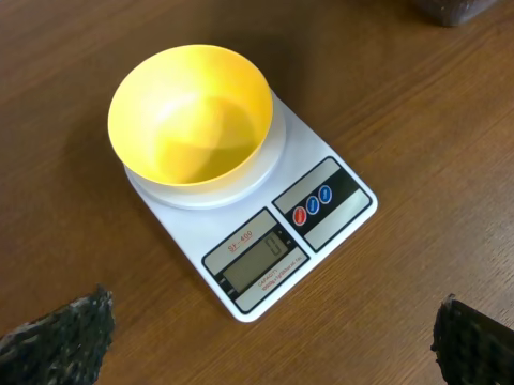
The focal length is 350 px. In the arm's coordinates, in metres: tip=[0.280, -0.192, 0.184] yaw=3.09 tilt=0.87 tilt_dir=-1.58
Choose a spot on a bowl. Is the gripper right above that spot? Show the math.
Bowl: at (191, 121)
Spot straight below the gripper: (286, 334)
Error right in the picture: about -0.082 m
Error up in the picture: about 0.167 m
Picture right, in the arm's axes = (cos(yaw), sin(yaw)) = (cos(3.09), sin(3.09)) = (-0.999, 0.052)
Picture up, in the arm's axes = (-sin(yaw), cos(yaw)) = (-0.052, -0.999)
Move = error right * picture right + error up * picture up = -0.082 * (-0.999, 0.052) + 0.167 * (-0.052, -0.999) = (0.073, -0.171) m
Goal = tip + move = (0.280, -0.192) + (0.073, -0.171) = (0.353, -0.363) m
Distance to move = sqrt(0.073^2 + (-0.171)^2) = 0.186 m
Lined up (within 0.02 m)? 0.186 >= 0.02, so no
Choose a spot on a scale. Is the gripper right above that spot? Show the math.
Scale: at (256, 251)
Spot straight below the gripper: (286, 334)
Error right in the picture: about -0.023 m
Error up in the picture: about 0.061 m
Picture right, in the arm's axes = (cos(yaw), sin(yaw)) = (cos(3.09), sin(3.09)) = (-0.999, 0.052)
Picture up, in the arm's axes = (-sin(yaw), cos(yaw)) = (-0.052, -0.999)
Move = error right * picture right + error up * picture up = -0.023 * (-0.999, 0.052) + 0.061 * (-0.052, -0.999) = (0.020, -0.062) m
Goal = tip + move = (0.280, -0.192) + (0.020, -0.062) = (0.300, -0.254) m
Distance to move = sqrt(0.020^2 + (-0.062)^2) = 0.065 m
Lined up (within 0.02 m)? 0.065 >= 0.02, so no
